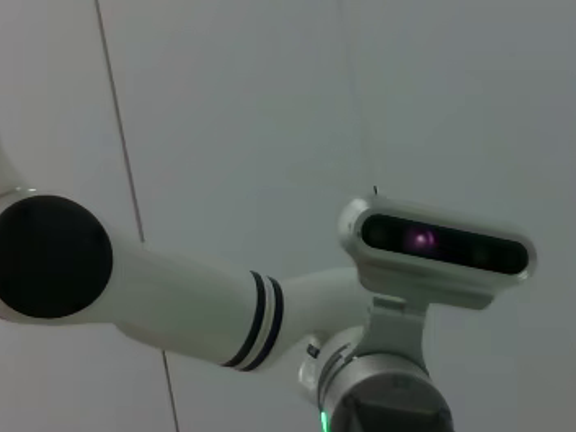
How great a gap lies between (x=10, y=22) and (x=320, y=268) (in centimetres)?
58.1

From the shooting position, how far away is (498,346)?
143.1cm

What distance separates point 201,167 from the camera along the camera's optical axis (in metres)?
1.490

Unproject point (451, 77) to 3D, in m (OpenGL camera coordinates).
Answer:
(0.235, 0.200, -1.427)

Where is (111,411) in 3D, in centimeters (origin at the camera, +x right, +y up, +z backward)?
(-26.4, -29.6, -150.3)

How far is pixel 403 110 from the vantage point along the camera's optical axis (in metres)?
1.442

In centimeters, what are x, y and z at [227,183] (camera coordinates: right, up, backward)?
(-8.9, 4.8, -148.5)

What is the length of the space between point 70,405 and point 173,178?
37.6 centimetres

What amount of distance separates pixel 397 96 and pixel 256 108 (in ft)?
0.680

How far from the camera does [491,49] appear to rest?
141.3 cm

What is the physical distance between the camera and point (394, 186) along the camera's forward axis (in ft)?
4.751

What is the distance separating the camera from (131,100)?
4.931ft

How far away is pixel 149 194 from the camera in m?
1.501

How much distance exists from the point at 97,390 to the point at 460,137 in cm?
66.1

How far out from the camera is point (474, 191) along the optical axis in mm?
1429

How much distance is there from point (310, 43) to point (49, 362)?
61.5 centimetres

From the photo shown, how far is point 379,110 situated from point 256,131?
0.183 metres

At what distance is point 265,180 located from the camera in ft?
4.845
